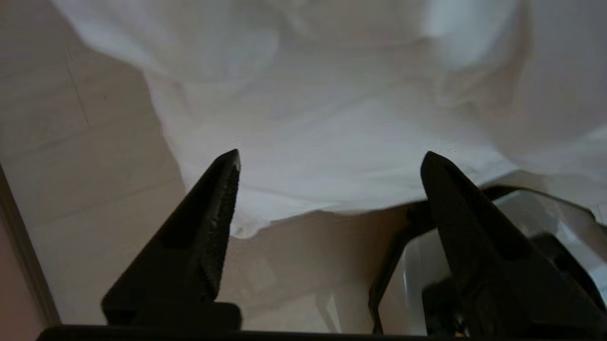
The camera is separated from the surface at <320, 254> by 830 mm.
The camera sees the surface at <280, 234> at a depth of 831 mm.
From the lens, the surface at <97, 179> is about 857 mm away.
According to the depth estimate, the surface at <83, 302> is 893 mm from the camera.
